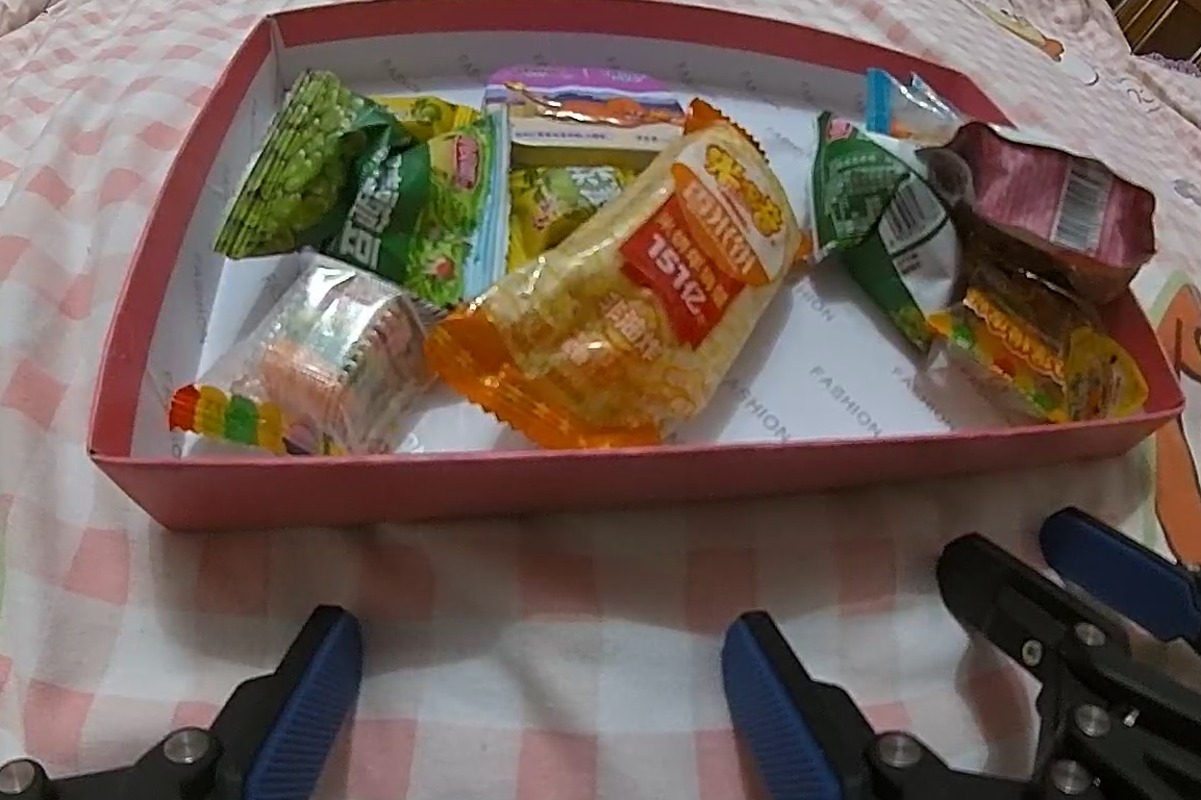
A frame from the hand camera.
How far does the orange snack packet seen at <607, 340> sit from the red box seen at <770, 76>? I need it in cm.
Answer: About 17.4 cm.
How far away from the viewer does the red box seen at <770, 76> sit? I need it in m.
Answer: About 0.205 m.
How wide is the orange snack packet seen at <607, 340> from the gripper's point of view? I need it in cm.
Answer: About 4.2 cm.
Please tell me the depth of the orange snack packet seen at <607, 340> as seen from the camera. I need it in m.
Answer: About 0.113 m.
